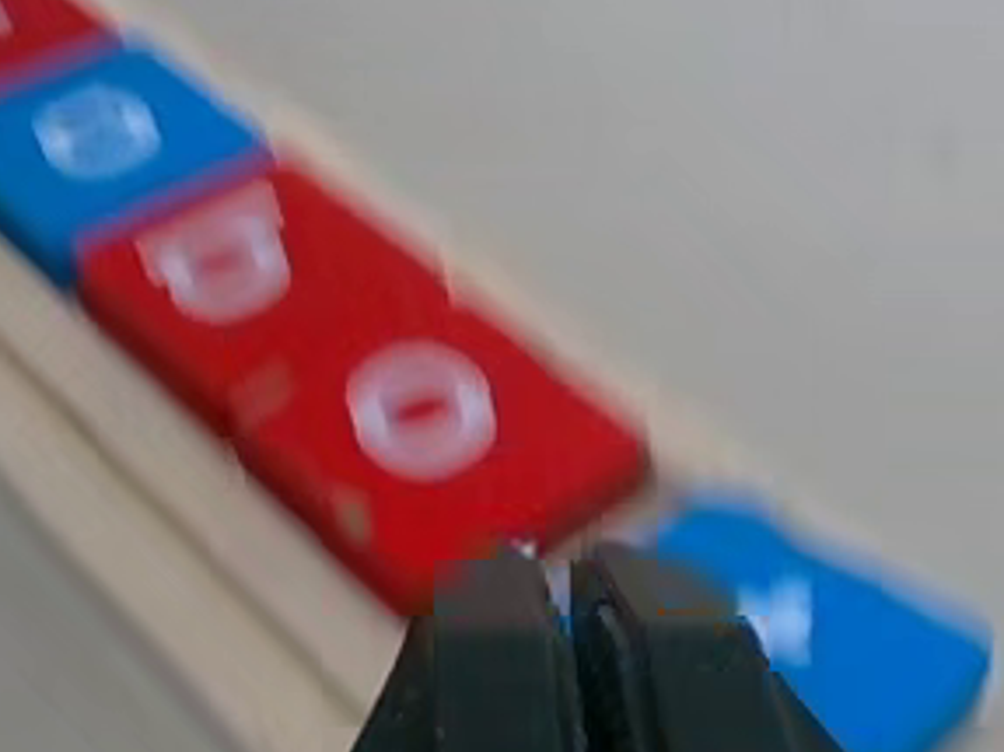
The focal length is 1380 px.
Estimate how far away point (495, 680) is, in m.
0.075
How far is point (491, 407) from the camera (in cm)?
14.0
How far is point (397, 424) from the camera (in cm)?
13.8
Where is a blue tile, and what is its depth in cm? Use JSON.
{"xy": [57, 152], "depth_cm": 16.8}
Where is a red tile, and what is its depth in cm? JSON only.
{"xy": [250, 274], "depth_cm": 15.3}
